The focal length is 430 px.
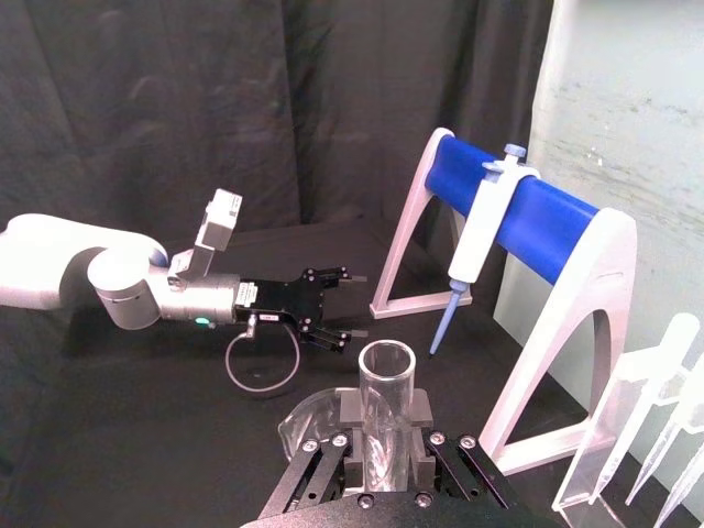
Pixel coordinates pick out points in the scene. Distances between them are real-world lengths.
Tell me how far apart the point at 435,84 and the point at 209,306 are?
0.633m

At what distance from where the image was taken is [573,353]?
904mm

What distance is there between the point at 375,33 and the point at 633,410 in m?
0.726

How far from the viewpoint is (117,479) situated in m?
0.420

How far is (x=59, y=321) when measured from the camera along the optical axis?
86.3cm

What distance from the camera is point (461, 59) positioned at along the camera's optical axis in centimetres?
82.9

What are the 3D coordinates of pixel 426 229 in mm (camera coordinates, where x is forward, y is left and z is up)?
(1010, -175, 83)

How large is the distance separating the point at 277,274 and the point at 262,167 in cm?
22.8

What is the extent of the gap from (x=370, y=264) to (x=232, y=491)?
0.467 m

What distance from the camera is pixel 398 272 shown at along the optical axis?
776mm

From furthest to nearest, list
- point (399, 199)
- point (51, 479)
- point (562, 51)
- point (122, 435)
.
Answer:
1. point (399, 199)
2. point (562, 51)
3. point (122, 435)
4. point (51, 479)

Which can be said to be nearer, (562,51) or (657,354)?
(657,354)

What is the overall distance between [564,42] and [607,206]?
1.038 feet

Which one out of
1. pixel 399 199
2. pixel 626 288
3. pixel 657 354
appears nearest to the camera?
pixel 657 354

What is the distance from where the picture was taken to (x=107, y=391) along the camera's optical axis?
20.29 inches

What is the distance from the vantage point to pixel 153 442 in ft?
1.495

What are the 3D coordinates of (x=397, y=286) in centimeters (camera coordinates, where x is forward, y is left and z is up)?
(73.6, -7.9, -3.7)

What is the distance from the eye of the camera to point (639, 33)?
0.662 m

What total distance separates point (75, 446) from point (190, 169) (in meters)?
0.517

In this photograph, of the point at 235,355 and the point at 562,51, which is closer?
the point at 235,355

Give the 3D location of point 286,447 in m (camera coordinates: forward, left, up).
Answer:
(0.320, 0.048, -0.135)

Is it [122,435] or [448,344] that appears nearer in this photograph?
[122,435]

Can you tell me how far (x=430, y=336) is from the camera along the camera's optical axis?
625 millimetres
